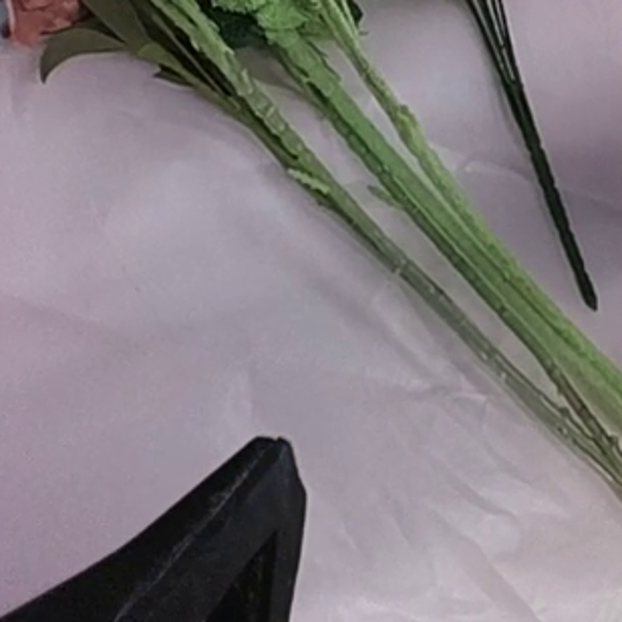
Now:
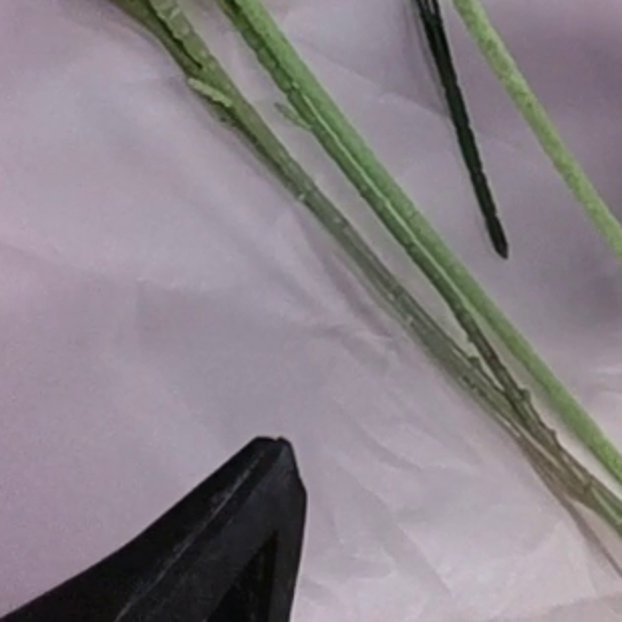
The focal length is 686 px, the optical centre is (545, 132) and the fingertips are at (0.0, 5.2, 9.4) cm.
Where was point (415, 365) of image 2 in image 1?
[512, 419]
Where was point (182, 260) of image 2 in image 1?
[289, 335]
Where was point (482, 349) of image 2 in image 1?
[571, 400]
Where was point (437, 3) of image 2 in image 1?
[517, 68]
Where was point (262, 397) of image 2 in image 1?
[367, 458]
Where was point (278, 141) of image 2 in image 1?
[373, 221]
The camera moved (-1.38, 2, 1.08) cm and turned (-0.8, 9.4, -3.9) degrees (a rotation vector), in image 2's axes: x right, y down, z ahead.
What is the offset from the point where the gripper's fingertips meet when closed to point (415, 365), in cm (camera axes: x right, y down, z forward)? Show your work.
In image 1: (512, 419)
Lens distortion: too large to triangulate
Depth by eye ≈ 21.6 cm
Right of the camera ≈ -4.3 cm
Down from the camera ≈ 7.7 cm
Offset = (right, down, depth) − fingertips = (-4.3, 7.7, 21.6) − (0.0, 5.2, 9.4) = (-4.3, 2.5, 12.2) cm
Between the fingers? no
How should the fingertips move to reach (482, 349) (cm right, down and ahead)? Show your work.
In image 1: (571, 400)
Lens distortion: too large to triangulate
Depth by eye ≈ 22.4 cm
Right of the camera ≈ -2.1 cm
Down from the camera ≈ 7.4 cm
Offset = (right, down, depth) − fingertips = (-2.1, 7.4, 22.4) − (0.0, 5.2, 9.4) = (-2.1, 2.2, 13.0) cm
Between the fingers? no
